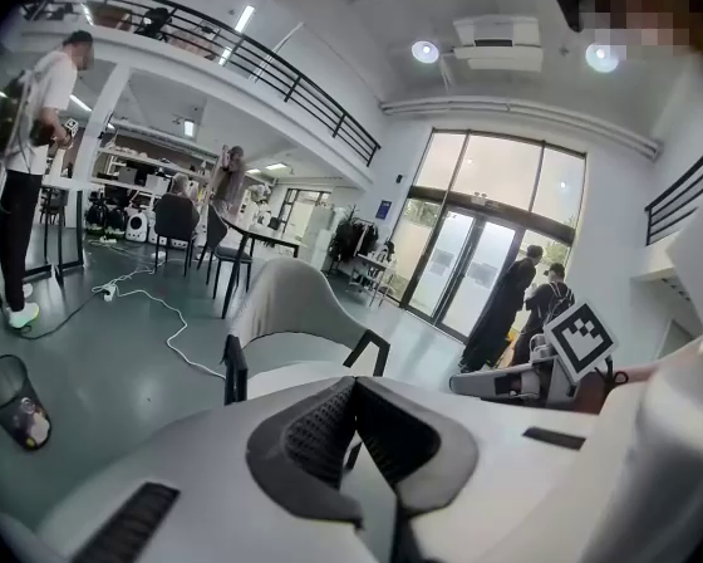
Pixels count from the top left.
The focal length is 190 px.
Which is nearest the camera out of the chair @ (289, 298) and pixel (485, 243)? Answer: chair @ (289, 298)
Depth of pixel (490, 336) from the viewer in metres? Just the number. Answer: 1.8
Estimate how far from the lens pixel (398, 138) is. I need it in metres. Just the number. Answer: 4.2
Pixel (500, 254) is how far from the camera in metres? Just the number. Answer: 3.0
